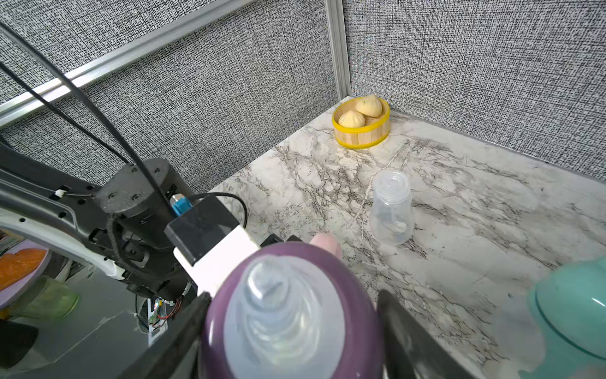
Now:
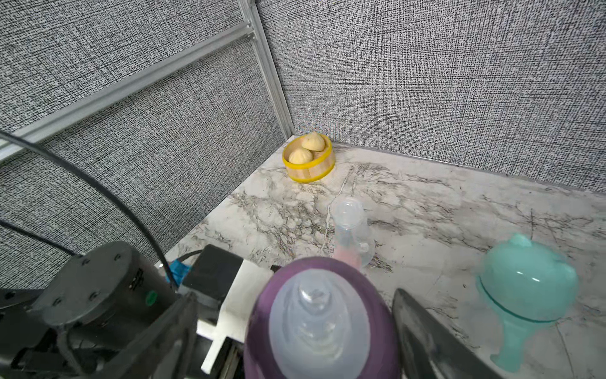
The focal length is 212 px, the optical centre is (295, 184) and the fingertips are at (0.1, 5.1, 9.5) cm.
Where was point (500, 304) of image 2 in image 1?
[553, 326]
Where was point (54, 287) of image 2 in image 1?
[111, 184]
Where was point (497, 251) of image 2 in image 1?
[570, 270]
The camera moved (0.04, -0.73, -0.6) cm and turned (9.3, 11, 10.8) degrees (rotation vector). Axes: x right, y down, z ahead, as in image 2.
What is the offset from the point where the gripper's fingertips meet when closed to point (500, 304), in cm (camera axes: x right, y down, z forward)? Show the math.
In image 1: (553, 326)
Lens distortion: small, but non-square pixels can throw off triangulation
Depth ≈ 22.8 cm
Right of the camera ≈ 22.1 cm
Down from the camera ≈ 12.1 cm
Offset = (right, down, depth) - fingertips = (22.1, 12.1, 22.8) - (0.1, 5.1, 9.5) = (22.0, 7.0, 13.3) cm
Between the fingers? no
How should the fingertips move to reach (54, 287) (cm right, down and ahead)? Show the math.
In image 1: (111, 184)
Lens distortion: small, but non-square pixels can throw off triangulation
Depth ≈ 15.1 cm
Right of the camera ≈ -17.2 cm
Down from the camera ≈ 6.9 cm
Offset = (right, down, depth) - fingertips = (-17.2, 6.9, 15.1) - (0.1, 5.1, 9.5) = (-17.3, 1.8, 5.6) cm
Between the fingers? no
